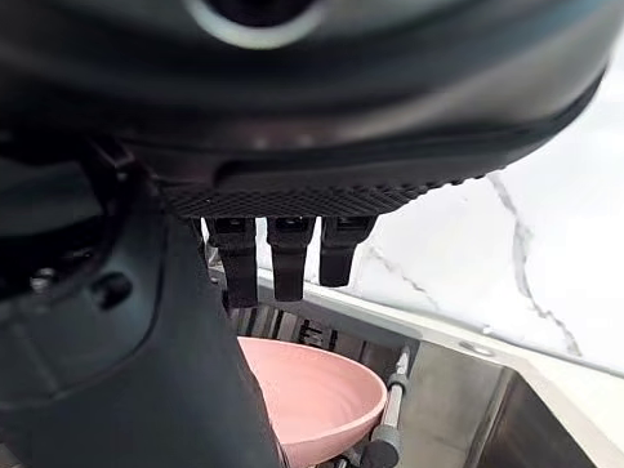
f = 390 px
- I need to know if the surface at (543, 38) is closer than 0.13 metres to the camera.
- Yep
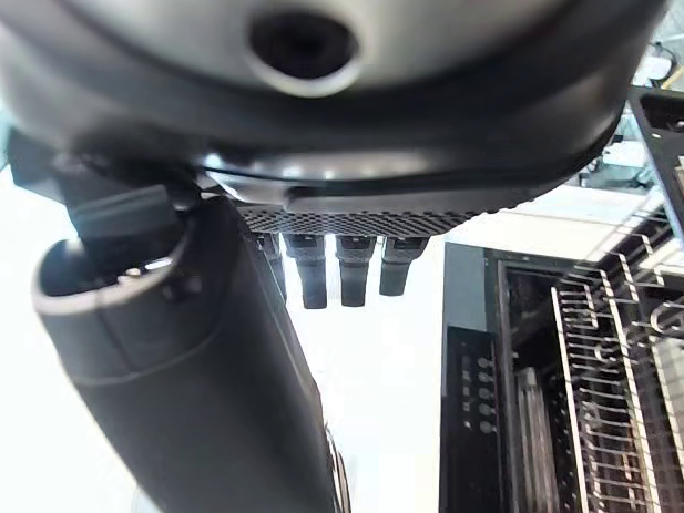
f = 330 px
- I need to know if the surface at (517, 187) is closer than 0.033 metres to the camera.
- Nope
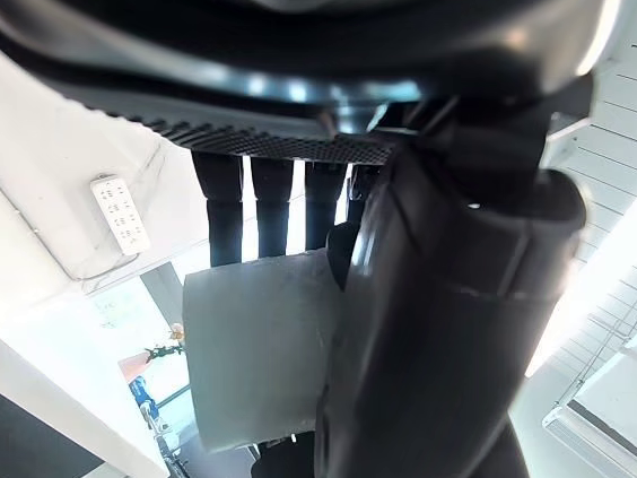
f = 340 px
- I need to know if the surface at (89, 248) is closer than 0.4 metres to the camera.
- Nope
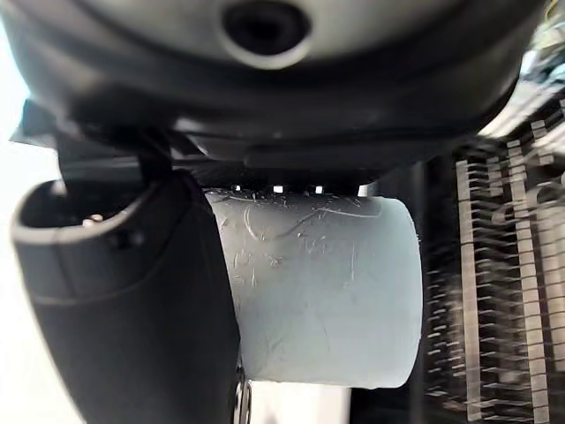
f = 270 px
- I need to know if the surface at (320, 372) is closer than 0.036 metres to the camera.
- Nope
